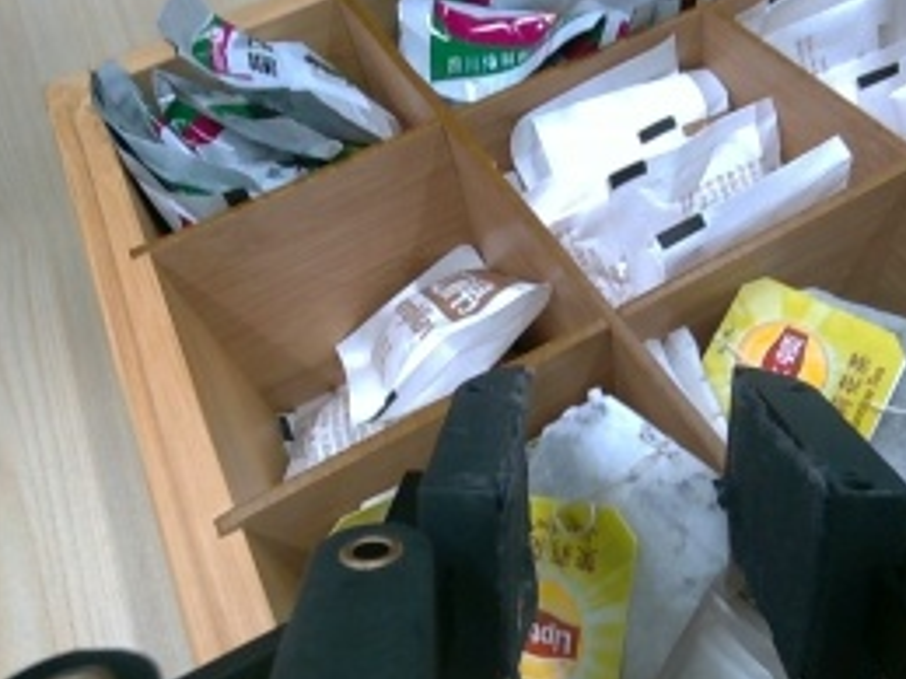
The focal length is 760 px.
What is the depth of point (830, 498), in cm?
6.6
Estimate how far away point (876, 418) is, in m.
0.13
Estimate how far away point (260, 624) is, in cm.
10.7
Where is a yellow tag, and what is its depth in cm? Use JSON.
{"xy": [788, 334], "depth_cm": 13.8}
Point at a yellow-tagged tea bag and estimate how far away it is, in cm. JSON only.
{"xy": [582, 530], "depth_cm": 11.2}
